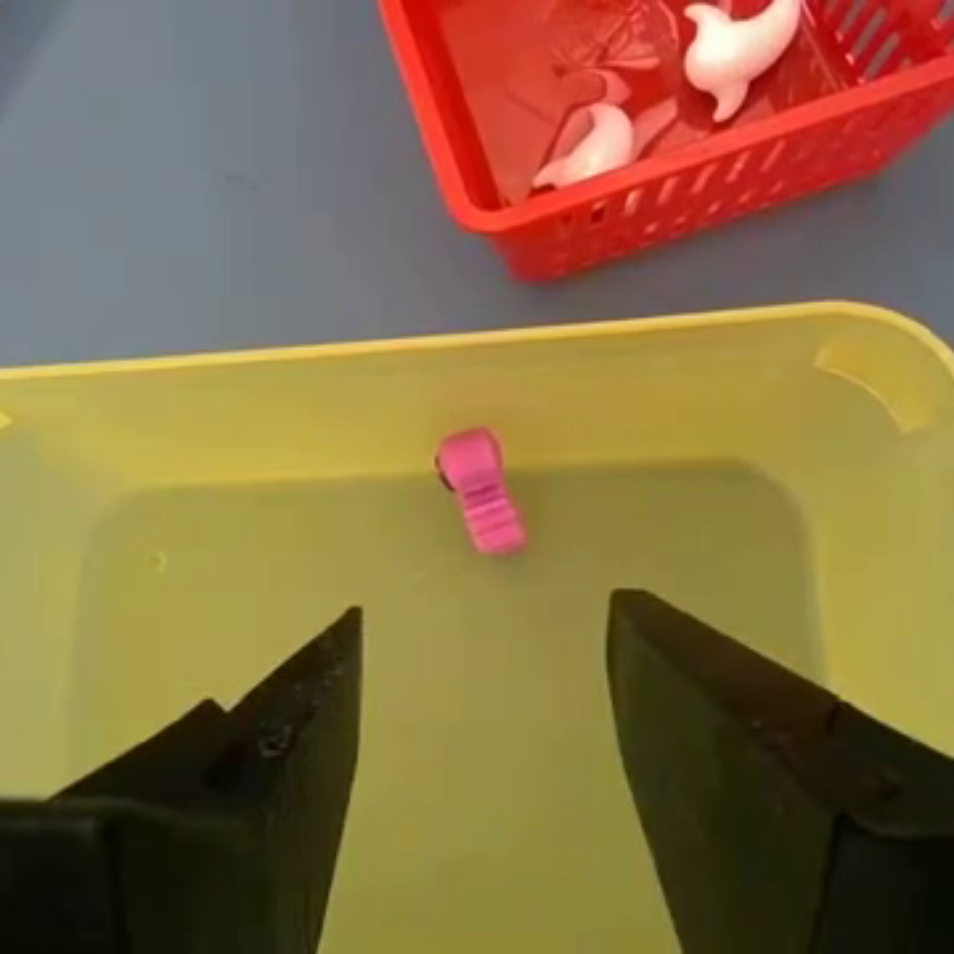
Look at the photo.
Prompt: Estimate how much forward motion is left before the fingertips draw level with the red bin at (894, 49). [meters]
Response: 0.115 meters

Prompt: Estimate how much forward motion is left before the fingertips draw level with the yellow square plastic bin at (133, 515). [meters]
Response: 0.103 meters

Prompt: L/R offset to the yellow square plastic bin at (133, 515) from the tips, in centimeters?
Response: Left: 7.4 centimeters

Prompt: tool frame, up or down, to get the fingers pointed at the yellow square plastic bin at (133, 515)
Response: Down

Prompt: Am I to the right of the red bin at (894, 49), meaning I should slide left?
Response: No

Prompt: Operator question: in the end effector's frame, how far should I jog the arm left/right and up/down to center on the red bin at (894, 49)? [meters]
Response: Right: 0.103 meters, up: 0.082 meters

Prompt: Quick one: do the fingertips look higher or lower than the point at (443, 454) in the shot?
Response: Lower

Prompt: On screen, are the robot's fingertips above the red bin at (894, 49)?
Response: No

